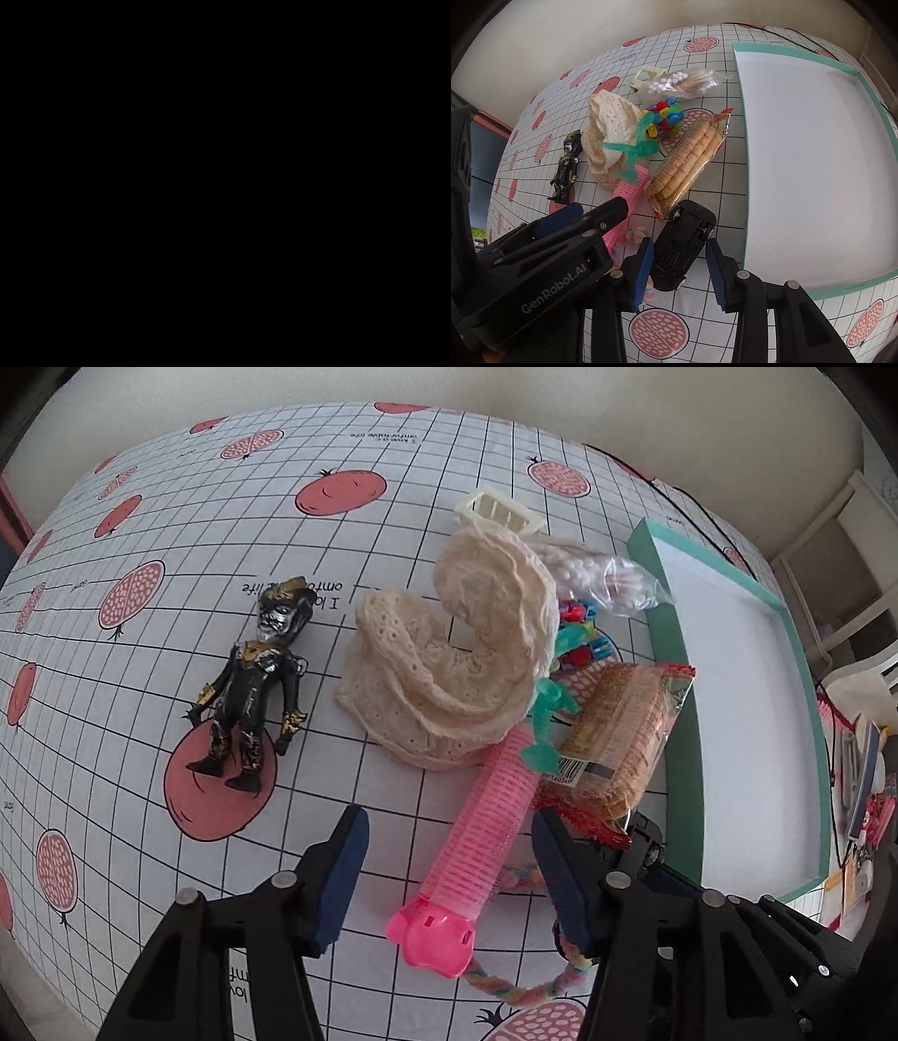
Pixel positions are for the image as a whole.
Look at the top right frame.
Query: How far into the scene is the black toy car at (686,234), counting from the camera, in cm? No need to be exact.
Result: Seen from the camera, the black toy car at (686,234) lies at a depth of 12 cm.
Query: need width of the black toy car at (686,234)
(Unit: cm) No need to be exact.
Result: From the image, the width of the black toy car at (686,234) is estimated at 3 cm.
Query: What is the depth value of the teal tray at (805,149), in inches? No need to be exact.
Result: The teal tray at (805,149) appears at a camera distance of 5 in.
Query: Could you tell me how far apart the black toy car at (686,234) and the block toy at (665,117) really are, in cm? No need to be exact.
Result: A string stretched from the black toy car at (686,234) to the block toy at (665,117) would measure 11 cm.
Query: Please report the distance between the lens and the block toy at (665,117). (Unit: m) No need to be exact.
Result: The range from the camera to the block toy at (665,117) is 0.15 m.
